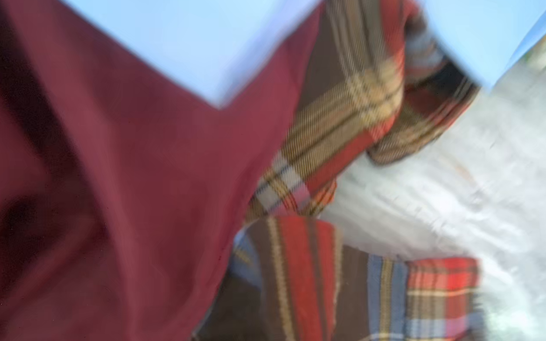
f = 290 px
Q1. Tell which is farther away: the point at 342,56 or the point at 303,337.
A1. The point at 342,56

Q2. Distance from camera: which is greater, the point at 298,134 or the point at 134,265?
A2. The point at 298,134

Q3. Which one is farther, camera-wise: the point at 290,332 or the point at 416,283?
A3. The point at 416,283

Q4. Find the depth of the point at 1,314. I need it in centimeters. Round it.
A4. 10 cm

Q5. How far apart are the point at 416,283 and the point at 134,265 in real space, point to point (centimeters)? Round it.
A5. 12 cm

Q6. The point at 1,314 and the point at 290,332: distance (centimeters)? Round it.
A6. 9 cm

